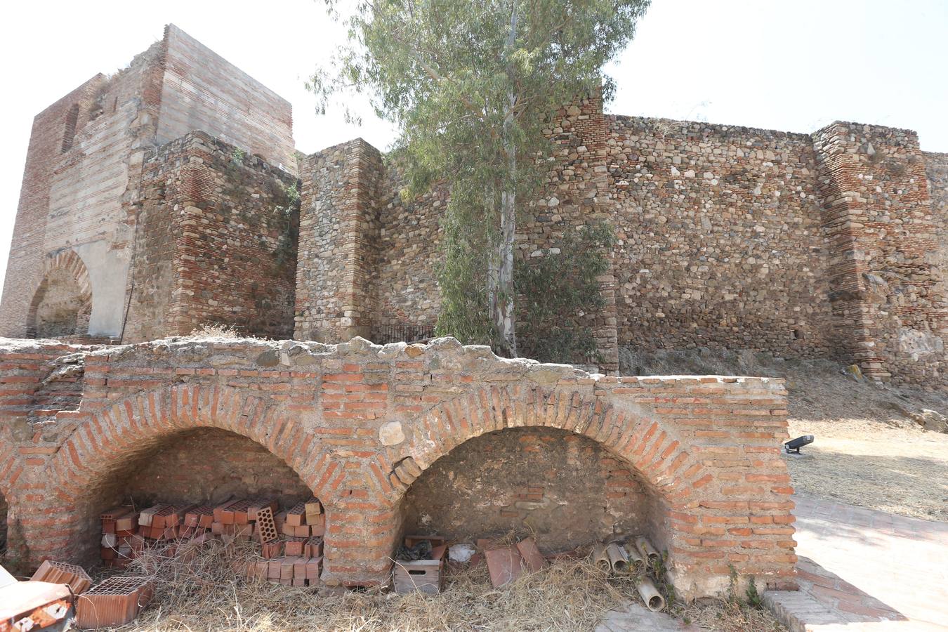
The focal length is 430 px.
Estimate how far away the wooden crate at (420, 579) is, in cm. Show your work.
Opposite edges: (392, 577), (442, 576)
Real size: about 36.9 cm
Size in the image = sqrt((442 - 392)^2 + (577 - 576)^2) = 50 px
Depth = focal length * real size / size in the image = 430 * 36.9 / 50 = 317.3 cm
